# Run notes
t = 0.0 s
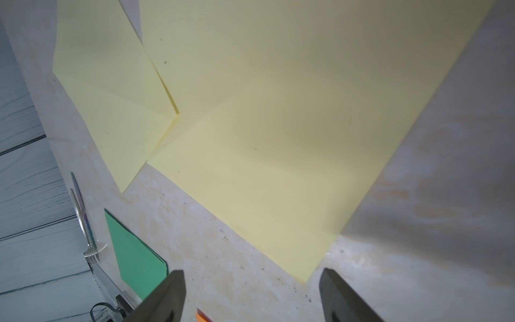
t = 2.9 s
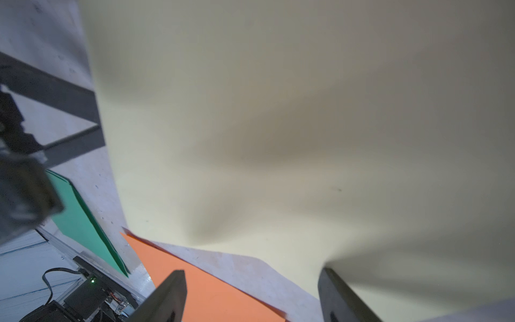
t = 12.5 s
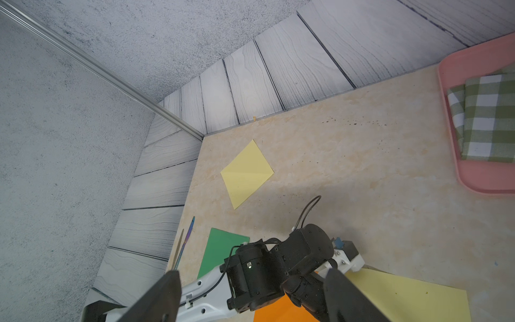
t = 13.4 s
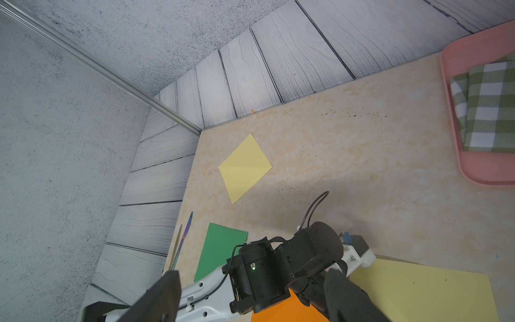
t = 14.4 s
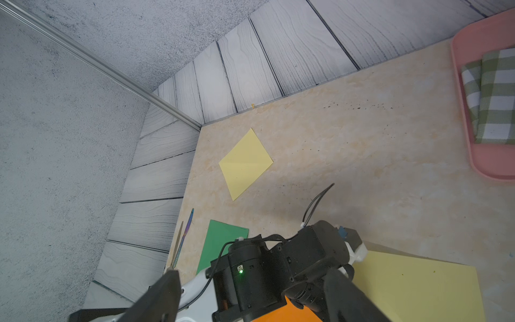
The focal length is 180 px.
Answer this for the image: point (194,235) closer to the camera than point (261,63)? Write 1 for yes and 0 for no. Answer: 0
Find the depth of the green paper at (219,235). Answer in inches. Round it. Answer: 24 inches
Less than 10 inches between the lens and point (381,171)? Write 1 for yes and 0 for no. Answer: 0
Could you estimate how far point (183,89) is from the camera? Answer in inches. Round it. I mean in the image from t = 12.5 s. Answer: 28 inches
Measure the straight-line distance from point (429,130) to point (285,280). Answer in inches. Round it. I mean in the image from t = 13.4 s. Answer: 16 inches
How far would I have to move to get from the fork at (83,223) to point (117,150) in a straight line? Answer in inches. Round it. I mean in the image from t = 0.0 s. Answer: 15 inches
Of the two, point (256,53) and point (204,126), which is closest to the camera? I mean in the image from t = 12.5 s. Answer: Point (256,53)
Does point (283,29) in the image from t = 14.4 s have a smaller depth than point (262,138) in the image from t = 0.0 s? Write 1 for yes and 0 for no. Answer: 0
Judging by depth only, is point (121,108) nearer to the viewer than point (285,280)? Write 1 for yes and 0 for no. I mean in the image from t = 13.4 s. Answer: 0
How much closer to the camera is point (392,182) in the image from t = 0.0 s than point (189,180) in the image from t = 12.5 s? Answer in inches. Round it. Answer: 32 inches
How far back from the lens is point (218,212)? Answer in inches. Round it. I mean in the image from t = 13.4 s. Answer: 26 inches
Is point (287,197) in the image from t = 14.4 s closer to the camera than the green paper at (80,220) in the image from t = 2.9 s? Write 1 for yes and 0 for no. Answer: 0
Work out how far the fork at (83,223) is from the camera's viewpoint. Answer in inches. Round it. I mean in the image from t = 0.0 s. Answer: 19 inches
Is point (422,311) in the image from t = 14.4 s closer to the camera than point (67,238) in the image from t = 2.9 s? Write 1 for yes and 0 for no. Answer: 1
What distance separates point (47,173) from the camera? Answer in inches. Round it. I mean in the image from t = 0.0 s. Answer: 18 inches
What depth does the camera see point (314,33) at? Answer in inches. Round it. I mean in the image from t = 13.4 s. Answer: 18 inches
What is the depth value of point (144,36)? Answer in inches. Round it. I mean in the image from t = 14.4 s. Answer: 21 inches
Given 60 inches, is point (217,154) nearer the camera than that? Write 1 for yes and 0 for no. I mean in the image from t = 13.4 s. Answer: 1
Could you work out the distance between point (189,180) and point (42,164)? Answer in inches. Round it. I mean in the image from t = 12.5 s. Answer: 19 inches
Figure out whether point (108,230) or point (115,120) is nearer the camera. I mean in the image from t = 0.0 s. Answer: Point (115,120)
